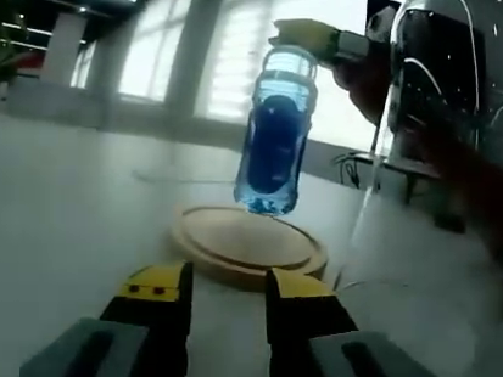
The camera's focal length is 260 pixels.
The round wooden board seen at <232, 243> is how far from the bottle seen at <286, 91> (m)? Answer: ~0.155 meters
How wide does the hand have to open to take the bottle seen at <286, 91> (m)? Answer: Around 0.062 meters across.
